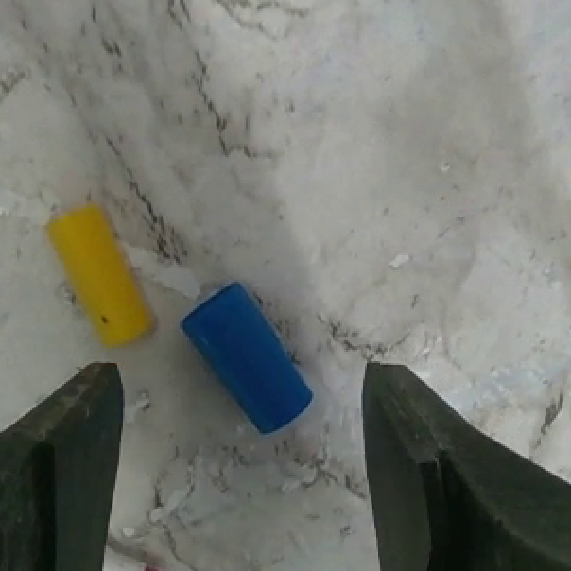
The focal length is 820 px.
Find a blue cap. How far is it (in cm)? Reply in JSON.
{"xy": [227, 329], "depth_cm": 17.6}
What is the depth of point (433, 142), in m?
0.19
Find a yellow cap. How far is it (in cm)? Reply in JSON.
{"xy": [106, 290], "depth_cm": 17.7}
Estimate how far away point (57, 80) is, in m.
0.18
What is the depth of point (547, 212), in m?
0.19
